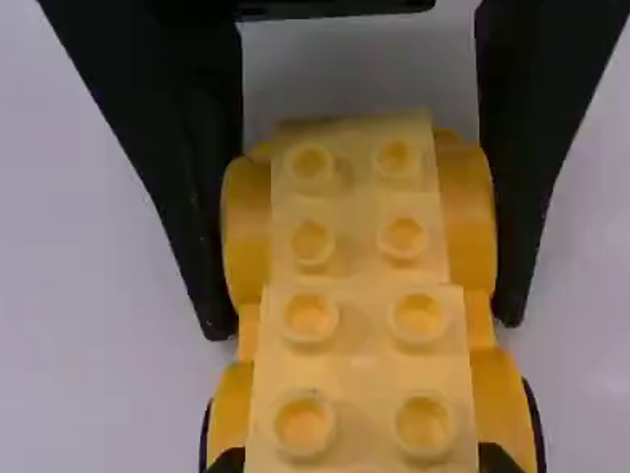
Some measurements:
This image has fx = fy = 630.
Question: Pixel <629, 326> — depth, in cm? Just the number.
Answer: 14.3

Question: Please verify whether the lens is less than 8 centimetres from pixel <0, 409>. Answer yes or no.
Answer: No

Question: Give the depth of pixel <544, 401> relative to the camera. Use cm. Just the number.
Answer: 13.7

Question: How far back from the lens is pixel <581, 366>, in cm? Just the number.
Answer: 14.0

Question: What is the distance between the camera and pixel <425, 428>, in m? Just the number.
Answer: 0.085

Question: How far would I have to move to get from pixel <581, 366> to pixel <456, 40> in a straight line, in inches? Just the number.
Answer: 4.1

